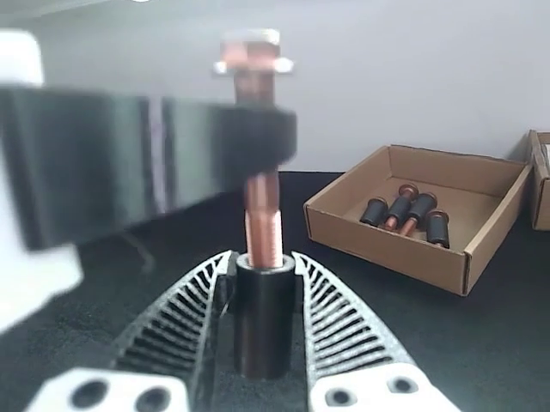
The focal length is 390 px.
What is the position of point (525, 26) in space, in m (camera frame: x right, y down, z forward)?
(0.238, -0.165, 0.366)

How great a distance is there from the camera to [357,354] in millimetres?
89

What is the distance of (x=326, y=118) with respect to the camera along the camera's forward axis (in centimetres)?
48.4

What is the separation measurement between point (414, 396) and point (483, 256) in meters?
0.259

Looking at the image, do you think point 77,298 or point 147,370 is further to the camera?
point 77,298

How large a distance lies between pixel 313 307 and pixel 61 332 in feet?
1.110

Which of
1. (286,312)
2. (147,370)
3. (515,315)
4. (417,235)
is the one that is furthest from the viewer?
(417,235)

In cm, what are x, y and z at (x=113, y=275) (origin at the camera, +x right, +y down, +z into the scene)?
(-17.3, 8.1, 42.6)

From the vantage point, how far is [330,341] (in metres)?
0.093

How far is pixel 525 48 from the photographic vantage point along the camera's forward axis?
375 mm

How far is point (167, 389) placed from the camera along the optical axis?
0.075 meters

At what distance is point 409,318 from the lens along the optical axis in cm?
29.5

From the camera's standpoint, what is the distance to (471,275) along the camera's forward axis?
283 mm

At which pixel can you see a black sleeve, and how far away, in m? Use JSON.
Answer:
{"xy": [265, 322], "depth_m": 0.122}

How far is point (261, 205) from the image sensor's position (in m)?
0.119

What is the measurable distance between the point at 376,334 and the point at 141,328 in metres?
0.056

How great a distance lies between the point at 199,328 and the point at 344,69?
0.408 metres

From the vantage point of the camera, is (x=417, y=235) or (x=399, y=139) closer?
(x=417, y=235)
